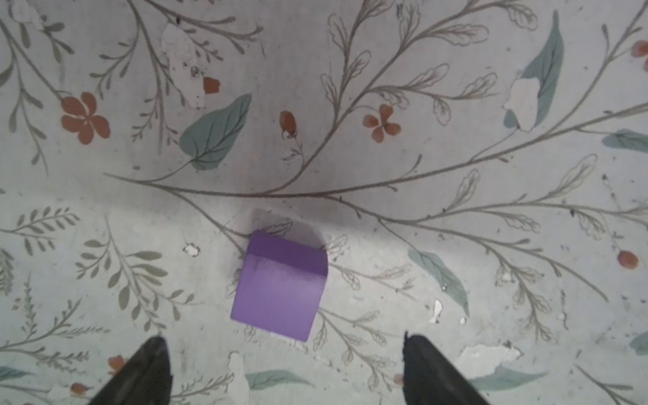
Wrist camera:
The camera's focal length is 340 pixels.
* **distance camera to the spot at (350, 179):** 13 cm.
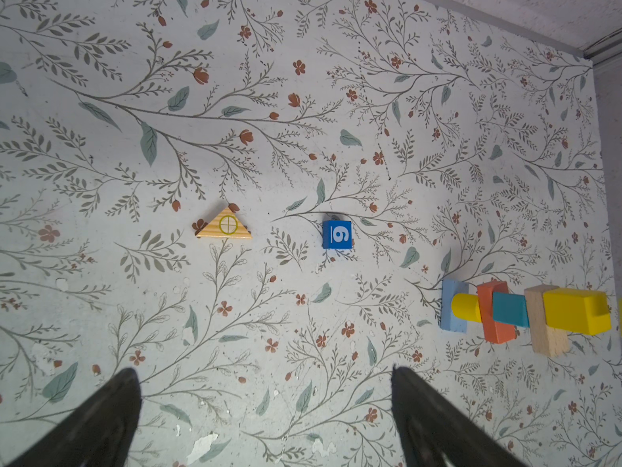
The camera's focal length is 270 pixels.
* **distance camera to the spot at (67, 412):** 20 cm.
